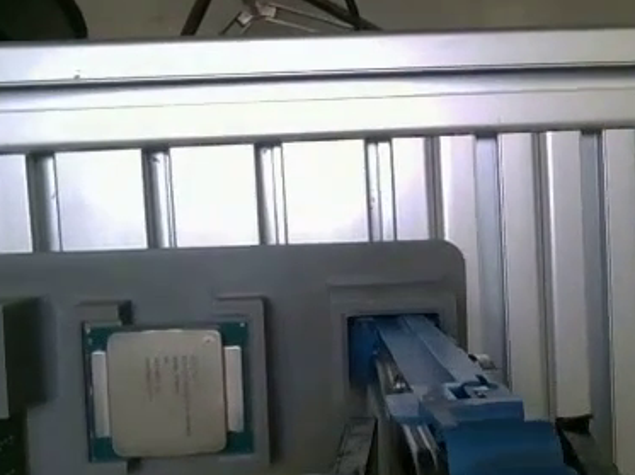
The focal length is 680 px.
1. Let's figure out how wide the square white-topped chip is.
0.038 metres.
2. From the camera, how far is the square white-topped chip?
0.221 metres.
